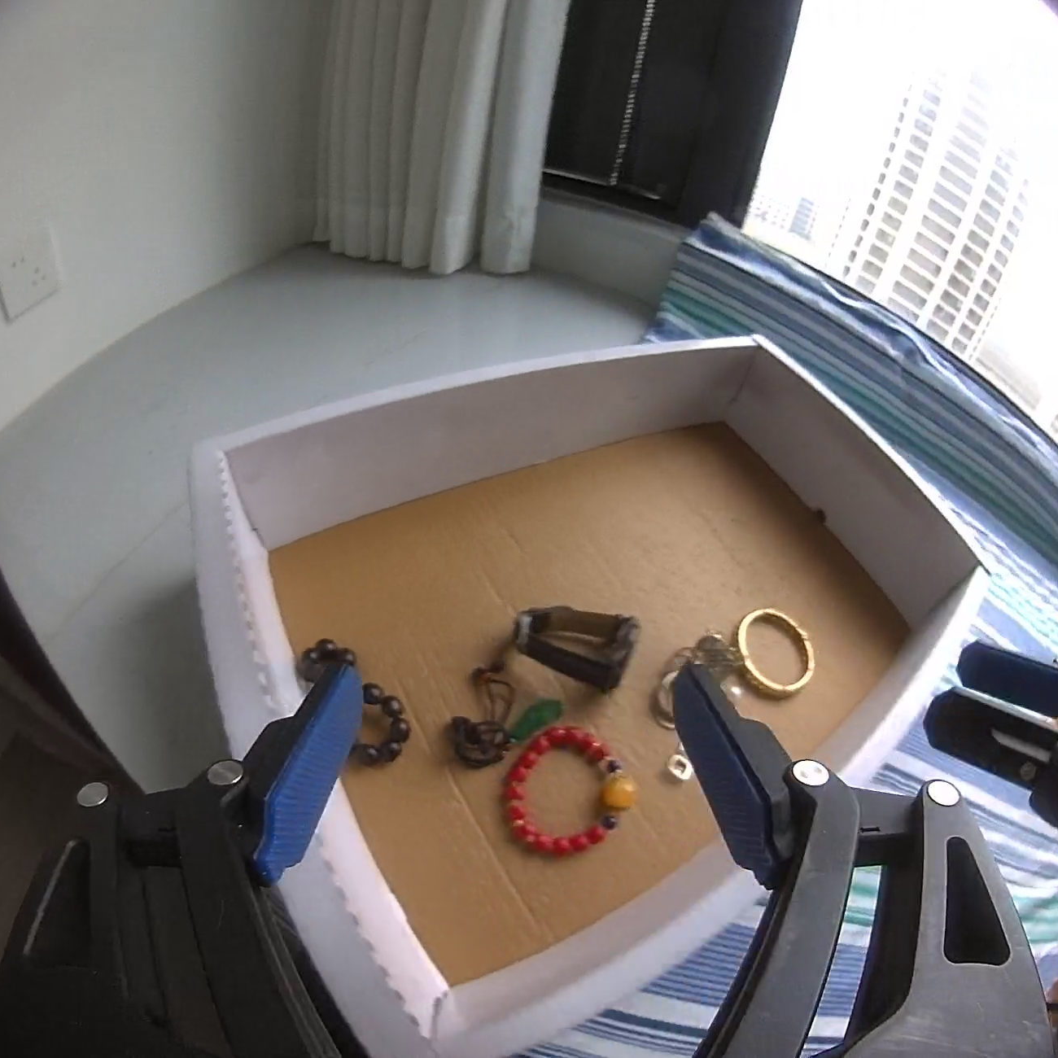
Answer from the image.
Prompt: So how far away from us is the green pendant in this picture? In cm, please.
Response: 26.5 cm

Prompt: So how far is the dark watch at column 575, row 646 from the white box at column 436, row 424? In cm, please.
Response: 16.2 cm

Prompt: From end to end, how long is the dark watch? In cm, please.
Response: 6.7 cm

